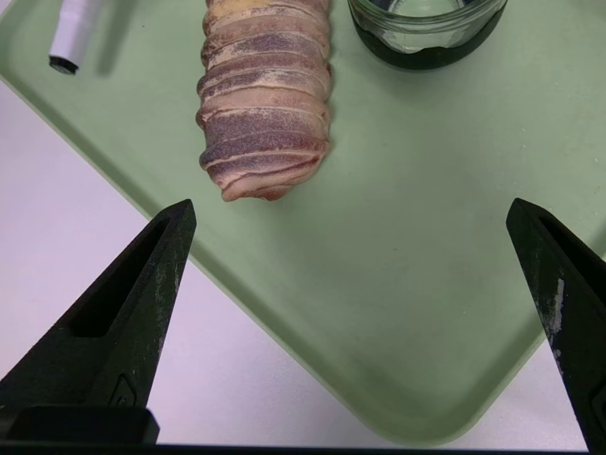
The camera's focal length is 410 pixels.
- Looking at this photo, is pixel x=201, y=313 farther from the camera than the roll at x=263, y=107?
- Yes
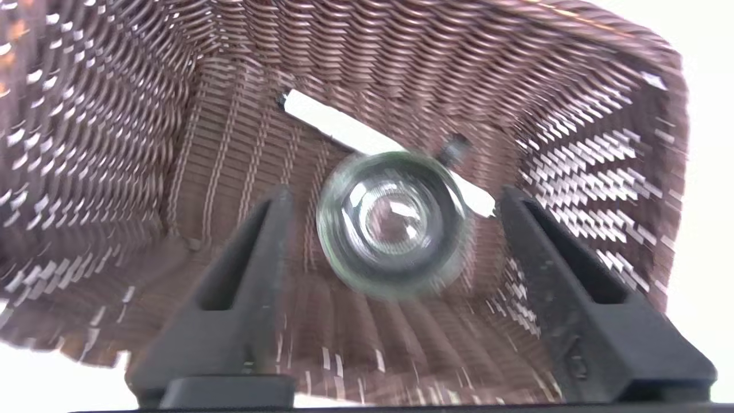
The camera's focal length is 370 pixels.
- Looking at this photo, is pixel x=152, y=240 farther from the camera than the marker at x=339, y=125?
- No
